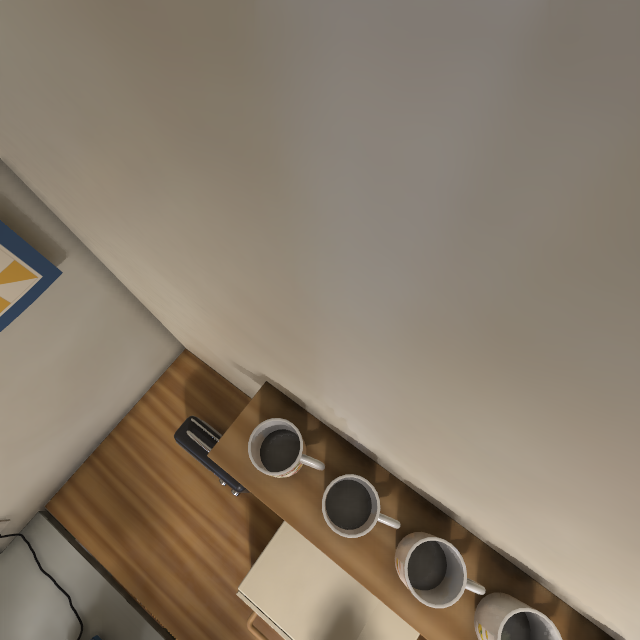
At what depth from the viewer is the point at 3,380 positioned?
88.2 centimetres

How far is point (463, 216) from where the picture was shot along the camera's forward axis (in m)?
0.13

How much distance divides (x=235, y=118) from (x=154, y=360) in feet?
4.23

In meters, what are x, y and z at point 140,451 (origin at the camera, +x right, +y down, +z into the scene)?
(-0.560, 0.410, 1.319)

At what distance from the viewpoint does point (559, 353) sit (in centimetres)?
15.2

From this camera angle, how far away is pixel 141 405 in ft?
4.51

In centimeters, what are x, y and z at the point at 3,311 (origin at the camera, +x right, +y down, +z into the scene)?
(-55.3, -1.5, 73.8)

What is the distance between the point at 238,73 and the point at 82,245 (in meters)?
0.85

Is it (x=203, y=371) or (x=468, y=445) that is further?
(x=203, y=371)

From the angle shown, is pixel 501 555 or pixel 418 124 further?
pixel 501 555

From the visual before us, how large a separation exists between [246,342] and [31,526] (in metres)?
1.17

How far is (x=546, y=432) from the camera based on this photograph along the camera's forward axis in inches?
8.26

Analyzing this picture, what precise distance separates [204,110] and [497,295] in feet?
0.44

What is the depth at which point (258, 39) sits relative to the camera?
123 mm

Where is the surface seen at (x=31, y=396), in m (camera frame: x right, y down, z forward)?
(-0.666, 0.177, 0.976)

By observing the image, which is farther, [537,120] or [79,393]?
[79,393]

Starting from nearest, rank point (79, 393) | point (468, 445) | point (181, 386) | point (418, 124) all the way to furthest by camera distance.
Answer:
point (418, 124) < point (468, 445) < point (79, 393) < point (181, 386)

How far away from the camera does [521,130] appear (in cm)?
9.5

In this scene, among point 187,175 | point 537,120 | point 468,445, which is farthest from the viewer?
point 468,445

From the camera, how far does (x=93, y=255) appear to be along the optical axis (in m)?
0.90

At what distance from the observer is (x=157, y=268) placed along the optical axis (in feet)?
1.78

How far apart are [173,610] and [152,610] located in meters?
0.06
